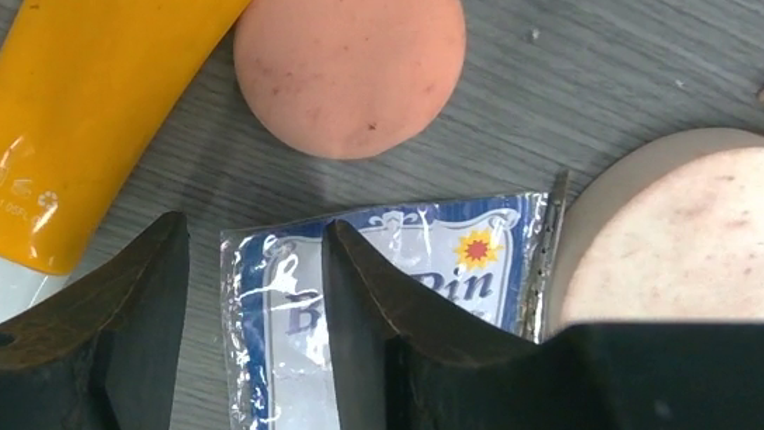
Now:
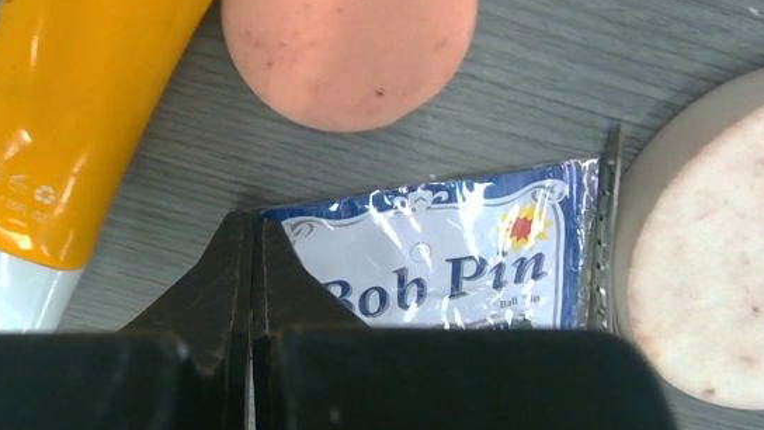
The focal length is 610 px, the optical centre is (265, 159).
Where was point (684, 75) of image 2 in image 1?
[621, 132]
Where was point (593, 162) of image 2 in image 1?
[542, 196]
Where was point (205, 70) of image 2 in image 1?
[209, 90]
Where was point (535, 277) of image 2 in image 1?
[482, 295]
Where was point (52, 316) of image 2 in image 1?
hidden
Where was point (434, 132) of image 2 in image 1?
[411, 165]
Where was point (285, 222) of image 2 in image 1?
[271, 240]
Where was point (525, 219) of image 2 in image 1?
[481, 243]
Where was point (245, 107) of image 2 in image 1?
[241, 127]
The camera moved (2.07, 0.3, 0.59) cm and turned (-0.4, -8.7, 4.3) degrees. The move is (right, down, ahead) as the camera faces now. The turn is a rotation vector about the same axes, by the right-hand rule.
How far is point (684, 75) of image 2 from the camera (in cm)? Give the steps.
In image 1: (621, 132)
Lens distortion: small
Corrected for the turn = (621, 132) rotated by (0.4, 8.7, -4.3) degrees = (755, 91)
Shift in x = 755 - 684 = 71 px
Pixels from centre = 755 - 265 = 490 px
Depth = (focal length · move right - pixels from centre · move ahead) / shift = (610 · 2.07 - 490 · 0.59) / 71 = (1262.7 - 289.1) / 71 = 973.6 / 71 = 13.7 cm
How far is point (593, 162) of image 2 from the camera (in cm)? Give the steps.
In image 1: (542, 196)
Lens distortion: small
Corrected for the turn = (542, 196) rotated by (0.4, 8.7, -4.3) degrees = (665, 168)
Shift in x = 665 - 593 = 72 px
Pixels from centre = 665 - 265 = 400 px
Depth = (focal length · move right - pixels from centre · move ahead) / shift = (610 · 2.07 - 400 · 0.59) / 72 = (1262.7 - 236) / 72 = 1026.7 / 72 = 14.3 cm
